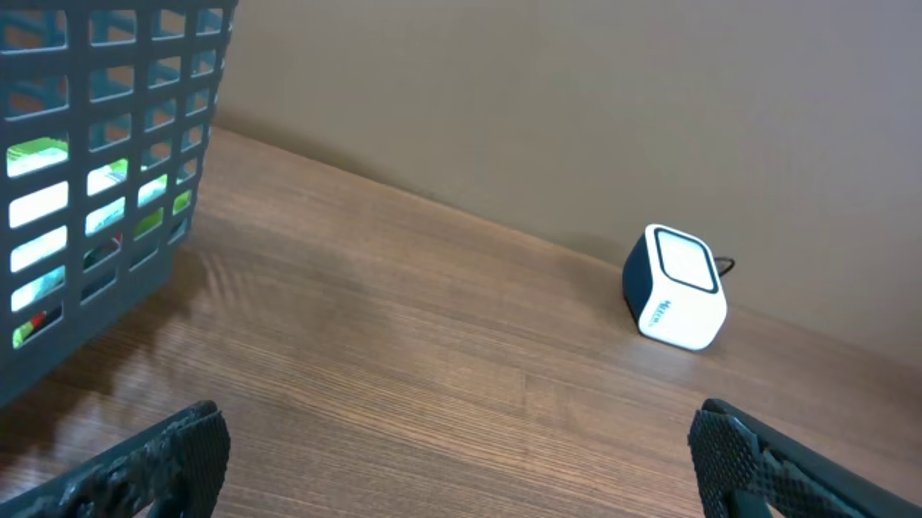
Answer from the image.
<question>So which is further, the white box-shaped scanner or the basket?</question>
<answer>white box-shaped scanner</answer>
